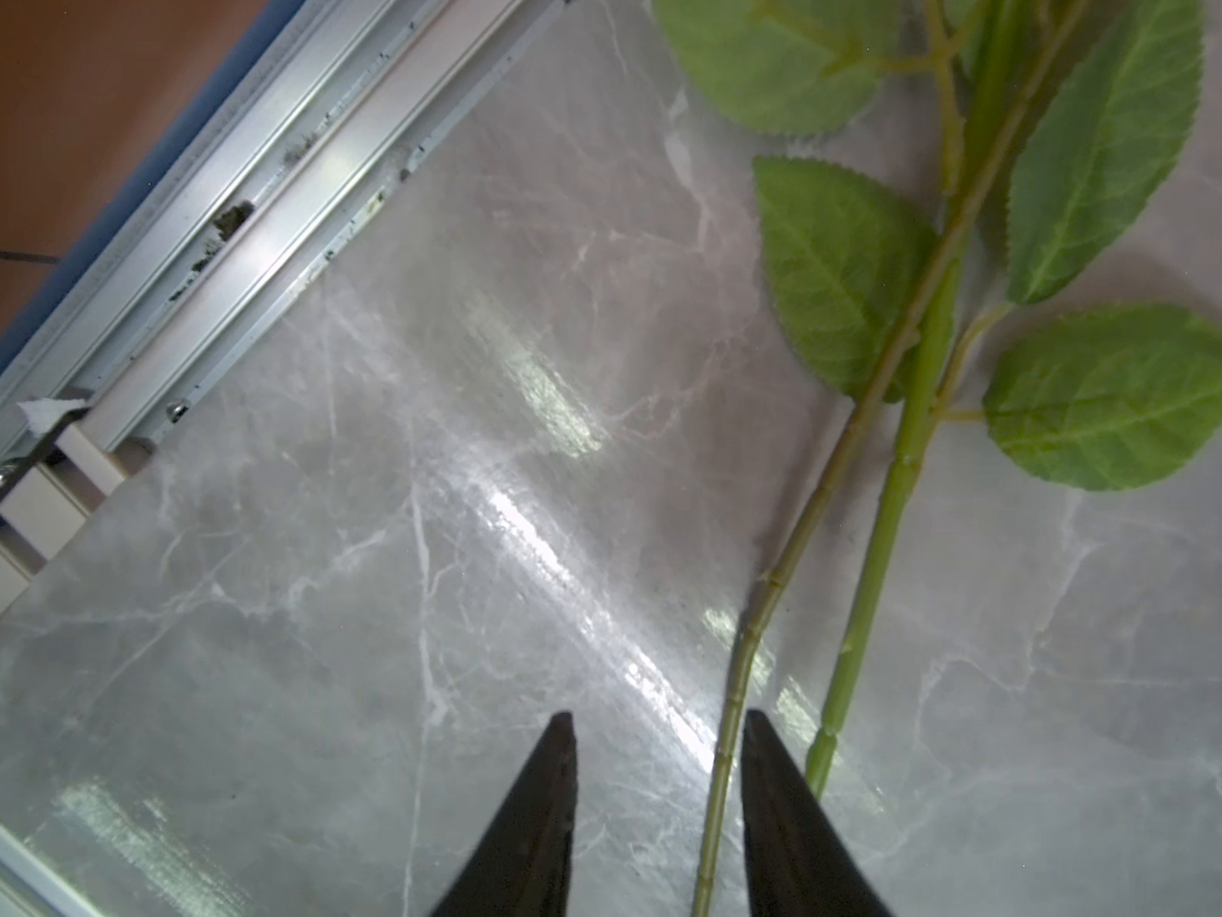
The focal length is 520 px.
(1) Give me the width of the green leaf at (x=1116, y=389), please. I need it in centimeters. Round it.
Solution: 4 centimeters
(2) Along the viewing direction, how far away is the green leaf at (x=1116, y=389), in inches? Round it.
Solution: 4 inches
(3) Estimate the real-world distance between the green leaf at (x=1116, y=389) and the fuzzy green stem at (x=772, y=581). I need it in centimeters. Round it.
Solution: 8 centimeters
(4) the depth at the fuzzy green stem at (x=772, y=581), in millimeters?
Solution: 121 millimeters
